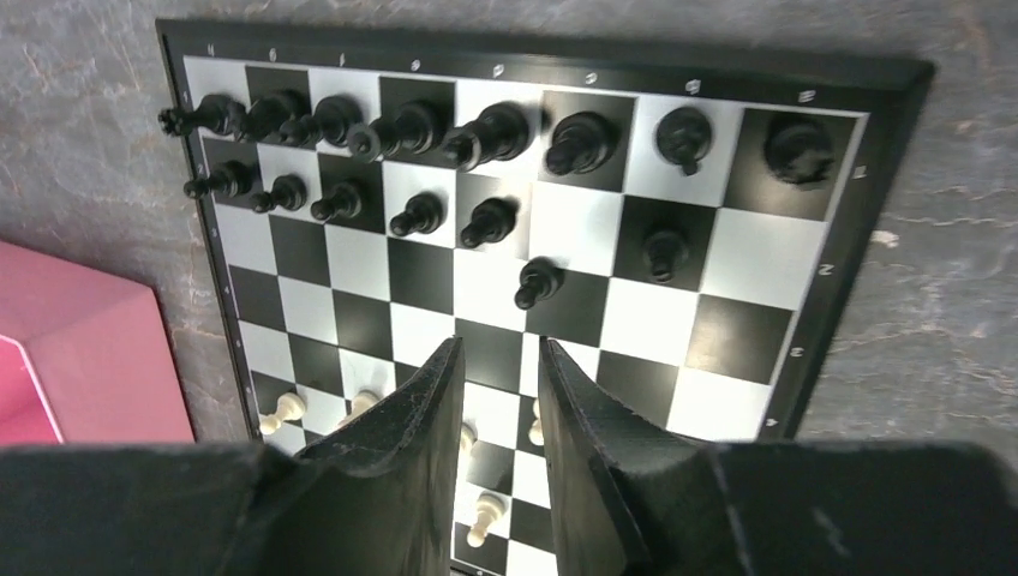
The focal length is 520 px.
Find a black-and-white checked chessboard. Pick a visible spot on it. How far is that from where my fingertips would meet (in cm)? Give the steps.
Where the fingertips would meet: at (499, 350), depth ≈ 14.9 cm
Black-and-white checked chessboard: at (348, 297), depth ≈ 24.0 cm
Ahead = object depth − fingertip depth = 24.0 − 14.9 = 9.1 cm
Right of the fingertips ≈ -7.1 cm
Down from the fingertips ≈ -1.4 cm
Straight-line distance = √(ahead² + right² + down²) = √(9.1² + (-7.1)² + (-1.4)²) = 11.6 cm
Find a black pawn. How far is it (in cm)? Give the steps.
Position in the image: (539, 275)
Opposite edges: (521, 270), (548, 297)
Span in pixels = √((548 − 521)² + (297 − 270)²) = 38 px
Physical span ≈ 1.5 cm
Depth = focal length × physical span ÷ span in pixels = 520 × 1.5 ÷ 38 = 20.5 cm
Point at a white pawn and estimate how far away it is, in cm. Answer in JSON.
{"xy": [291, 407], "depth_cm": 28.0}
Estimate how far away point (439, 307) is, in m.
0.224
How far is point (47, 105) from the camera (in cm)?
28.1
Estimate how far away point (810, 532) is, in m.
0.031
